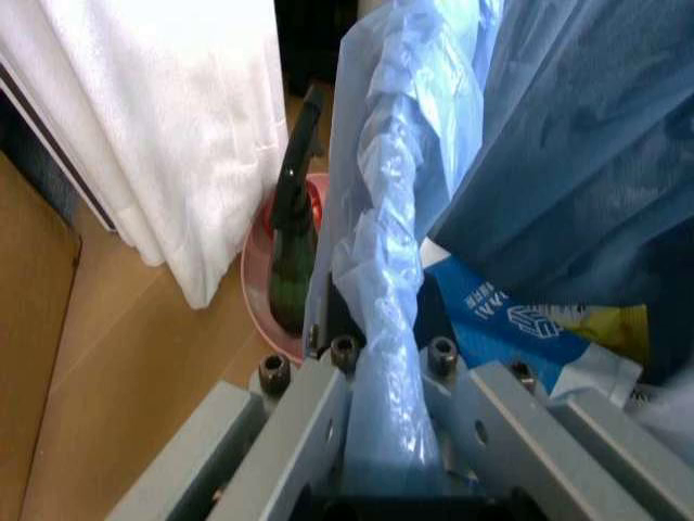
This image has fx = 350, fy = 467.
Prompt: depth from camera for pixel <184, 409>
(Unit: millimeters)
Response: 416

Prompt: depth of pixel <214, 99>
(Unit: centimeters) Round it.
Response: 36

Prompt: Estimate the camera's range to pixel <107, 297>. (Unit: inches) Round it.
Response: 18

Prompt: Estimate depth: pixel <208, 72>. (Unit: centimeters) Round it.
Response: 33

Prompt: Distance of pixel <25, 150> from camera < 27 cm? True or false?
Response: false

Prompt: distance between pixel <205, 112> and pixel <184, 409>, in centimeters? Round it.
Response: 26

